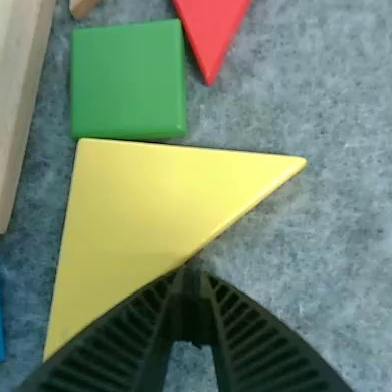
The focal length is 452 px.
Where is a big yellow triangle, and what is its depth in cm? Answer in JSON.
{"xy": [152, 220], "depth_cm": 12.9}
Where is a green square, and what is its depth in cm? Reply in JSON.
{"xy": [129, 78], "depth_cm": 13.9}
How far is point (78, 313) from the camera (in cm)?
12.8
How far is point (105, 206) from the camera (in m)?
0.132
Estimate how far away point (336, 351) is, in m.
0.132
